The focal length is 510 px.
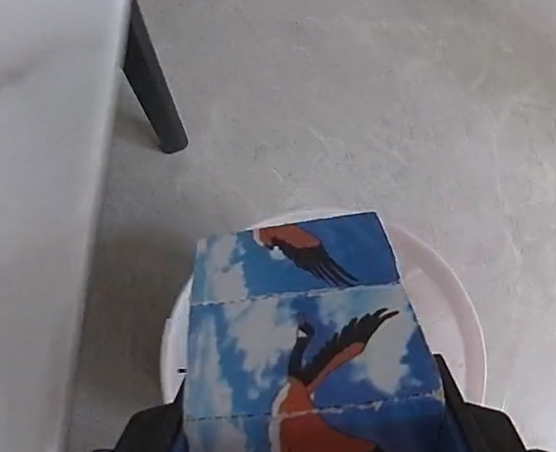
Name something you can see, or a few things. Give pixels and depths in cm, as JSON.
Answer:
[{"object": "bird-print carton", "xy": [314, 439], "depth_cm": 8.6}, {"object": "white bin", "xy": [463, 323], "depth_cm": 38.6}]

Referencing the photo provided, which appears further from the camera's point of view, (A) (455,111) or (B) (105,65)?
(A) (455,111)

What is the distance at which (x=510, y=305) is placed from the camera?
0.895m

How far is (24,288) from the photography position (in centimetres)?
14.0

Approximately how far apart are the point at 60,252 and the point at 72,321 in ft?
0.070

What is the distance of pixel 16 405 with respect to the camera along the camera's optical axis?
0.130 m

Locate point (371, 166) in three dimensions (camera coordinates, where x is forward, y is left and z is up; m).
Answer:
(0.955, -0.177, 0.113)

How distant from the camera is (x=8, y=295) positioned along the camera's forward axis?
139 millimetres

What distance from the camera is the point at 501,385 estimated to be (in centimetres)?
84.9

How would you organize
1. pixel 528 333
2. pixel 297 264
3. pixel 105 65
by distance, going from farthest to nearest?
pixel 528 333, pixel 105 65, pixel 297 264

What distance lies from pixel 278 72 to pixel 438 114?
0.339 meters

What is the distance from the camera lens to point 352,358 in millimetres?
94

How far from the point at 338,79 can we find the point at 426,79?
19.2 centimetres

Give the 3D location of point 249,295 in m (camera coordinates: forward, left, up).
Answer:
(0.111, 0.006, -0.015)

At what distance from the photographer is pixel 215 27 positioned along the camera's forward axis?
3.365ft

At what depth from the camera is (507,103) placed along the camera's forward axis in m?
1.026

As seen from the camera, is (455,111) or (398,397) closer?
(398,397)

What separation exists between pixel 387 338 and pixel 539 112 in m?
1.128
